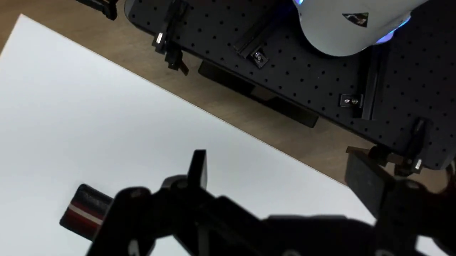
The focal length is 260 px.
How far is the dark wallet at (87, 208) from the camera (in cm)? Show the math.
Actual size ~ 8.8 cm
Edges: (75, 233), (97, 191)
Apparent size = sqrt((97 - 75)**2 + (233 - 191)**2) = 47 px
Depth = focal length * actual size / apparent size = 260 * 8.8 / 47 = 48.7 cm
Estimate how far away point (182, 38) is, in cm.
48.5
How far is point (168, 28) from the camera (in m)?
0.460
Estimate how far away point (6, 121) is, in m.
0.526
